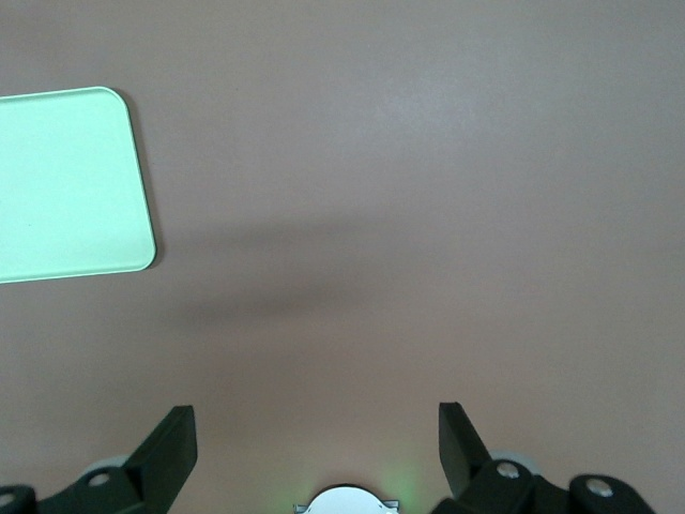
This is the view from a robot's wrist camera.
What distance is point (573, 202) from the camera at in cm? 58.9 cm.
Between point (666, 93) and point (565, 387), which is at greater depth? Point (565, 387).
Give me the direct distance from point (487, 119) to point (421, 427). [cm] 49.3 cm.
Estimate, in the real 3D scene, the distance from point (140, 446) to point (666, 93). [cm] 70.8 cm.
